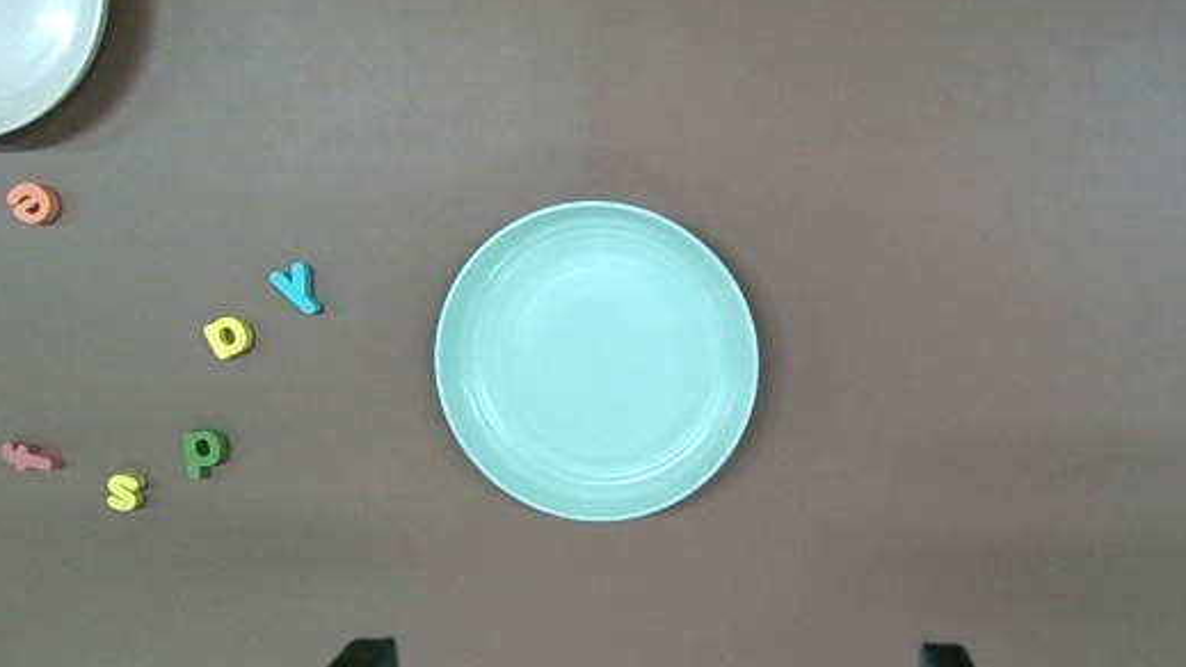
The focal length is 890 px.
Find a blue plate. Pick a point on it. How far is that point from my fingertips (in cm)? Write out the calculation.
Where the fingertips would meet: at (667, 663), depth ~ 16.4 cm
Blue plate: at (595, 332), depth ~ 56.2 cm
Forward = object depth - fingertip depth = 56.2 - 16.4 = 39.8 cm
Right of the fingertips ~ -7.2 cm
Down from the fingertips ~ -6.6 cm
Total distance = sqrt(forward**2 + right**2 + down**2) = sqrt(39.8**2 + (-7.2)**2 + (-6.6)**2) = 41.0 cm
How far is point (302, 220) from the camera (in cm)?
56.2
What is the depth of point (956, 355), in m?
0.563
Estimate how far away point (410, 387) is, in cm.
57.5
